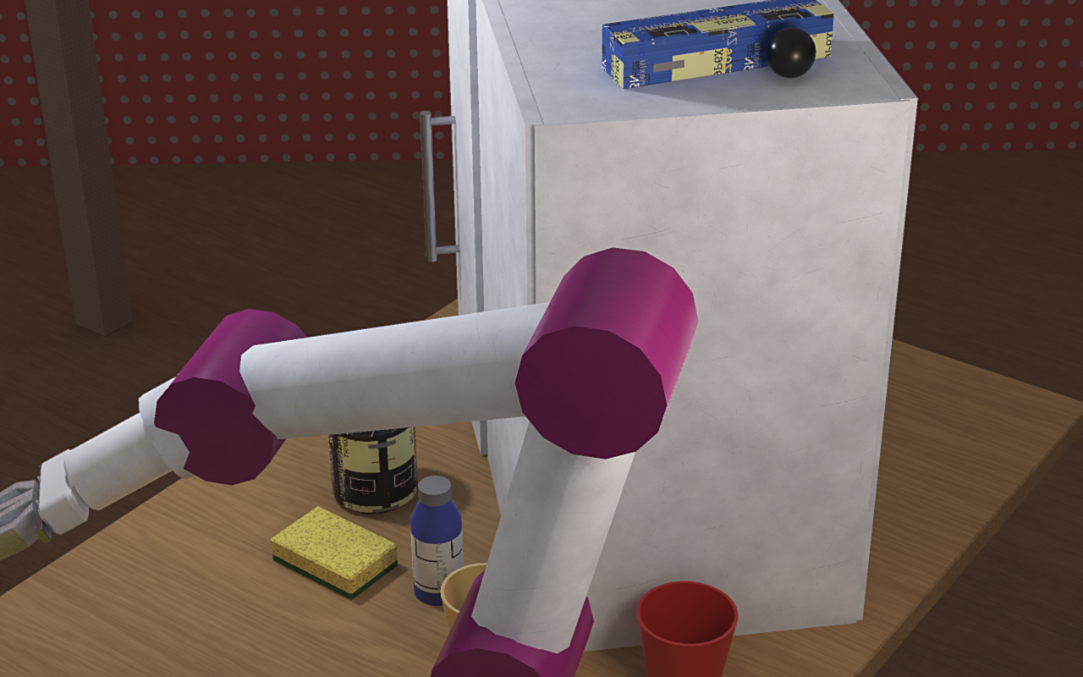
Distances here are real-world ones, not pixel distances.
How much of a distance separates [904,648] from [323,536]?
1517mm

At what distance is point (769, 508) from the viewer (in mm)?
1620

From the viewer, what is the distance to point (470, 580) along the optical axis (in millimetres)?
1649

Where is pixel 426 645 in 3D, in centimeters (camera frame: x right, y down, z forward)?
(-10.4, 27.8, 168.1)

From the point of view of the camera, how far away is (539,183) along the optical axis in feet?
4.674

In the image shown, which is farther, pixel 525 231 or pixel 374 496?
pixel 374 496

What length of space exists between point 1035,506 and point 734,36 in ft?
6.890

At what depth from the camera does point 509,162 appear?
152.2cm

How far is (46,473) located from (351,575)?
1.109 feet

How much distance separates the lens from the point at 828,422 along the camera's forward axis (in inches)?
62.30

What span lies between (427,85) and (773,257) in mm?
3120

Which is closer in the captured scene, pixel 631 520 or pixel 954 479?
pixel 631 520

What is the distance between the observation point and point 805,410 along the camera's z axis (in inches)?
61.91

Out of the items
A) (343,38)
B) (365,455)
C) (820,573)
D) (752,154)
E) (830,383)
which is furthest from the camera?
(343,38)

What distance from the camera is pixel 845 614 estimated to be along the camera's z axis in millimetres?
1697

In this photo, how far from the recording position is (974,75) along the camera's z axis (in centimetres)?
454.7

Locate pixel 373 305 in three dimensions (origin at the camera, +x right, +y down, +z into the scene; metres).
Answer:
(-0.363, -0.072, 4.005)
